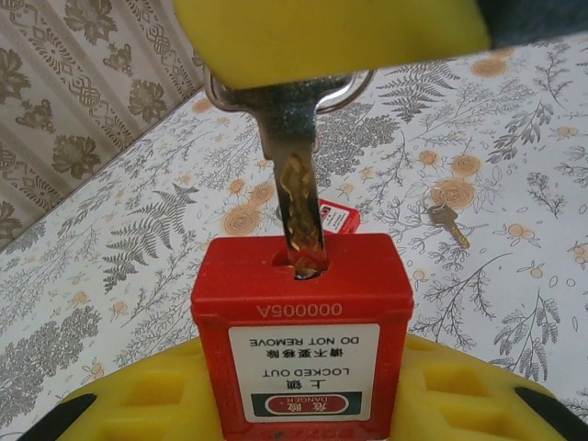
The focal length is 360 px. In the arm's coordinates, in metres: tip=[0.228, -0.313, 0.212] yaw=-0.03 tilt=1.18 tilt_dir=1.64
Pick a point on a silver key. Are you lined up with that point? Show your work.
Silver key: at (296, 175)
Where the gripper would land if lowered straight down: (304, 352)
Offset right in the picture: about 0.011 m (measured parallel to the ground, though from here the point appears left of the landing spot)
Offset up in the picture: about 0.011 m
Picture right, in the arm's axes = (cos(yaw), sin(yaw)) = (cos(-0.03), sin(-0.03)) = (1.000, -0.030)
Picture up, in the arm's axes = (-sin(yaw), cos(yaw)) = (0.030, 1.000)
Move = offset right * picture right + offset up * picture up = 0.011 * (1.000, -0.030) + 0.011 * (0.030, 1.000) = (0.011, 0.011) m
Goal = tip + move = (0.228, -0.313) + (0.011, 0.011) = (0.239, -0.302) m
Length of the move = sqrt(0.011^2 + 0.011^2) = 0.016 m
Lined up (within 0.02 m)? 0.016 < 0.02, so yes
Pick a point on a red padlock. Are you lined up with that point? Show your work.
Red padlock: at (303, 313)
Where the gripper would land if lowered straight down: (304, 352)
Offset right in the picture: about 0.008 m
Offset up in the picture: about -0.008 m (measured parallel to the ground, though from here the point appears above the landing spot)
Picture right, in the arm's axes = (cos(yaw), sin(yaw)) = (cos(-0.03), sin(-0.03)) = (1.000, -0.030)
Picture up, in the arm's axes = (-sin(yaw), cos(yaw)) = (0.030, 1.000)
Move = offset right * picture right + offset up * picture up = 0.008 * (1.000, -0.030) + (-0.008) * (0.030, 1.000) = (0.008, -0.008) m
Goal = tip + move = (0.228, -0.313) + (0.008, -0.008) = (0.236, -0.321) m
Length of the move = sqrt(0.008^2 + (-0.008)^2) = 0.011 m
Lined up (within 0.02 m)? 0.011 < 0.02, so yes
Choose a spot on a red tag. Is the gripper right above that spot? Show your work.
Red tag: at (339, 216)
Where the gripper would land if lowered straight down: (304, 352)
Offset right in the picture: about -0.002 m
Offset up in the picture: about 0.192 m
Picture right, in the arm's axes = (cos(yaw), sin(yaw)) = (cos(-0.03), sin(-0.03)) = (1.000, -0.030)
Picture up, in the arm's axes = (-sin(yaw), cos(yaw)) = (0.030, 1.000)
Move = offset right * picture right + offset up * picture up = -0.002 * (1.000, -0.030) + 0.192 * (0.030, 1.000) = (0.004, 0.192) m
Goal = tip + move = (0.228, -0.313) + (0.004, 0.192) = (0.232, -0.121) m
Length of the move = sqrt(0.004^2 + 0.192^2) = 0.192 m
Lined up (within 0.02 m)? 0.192 >= 0.02, so no
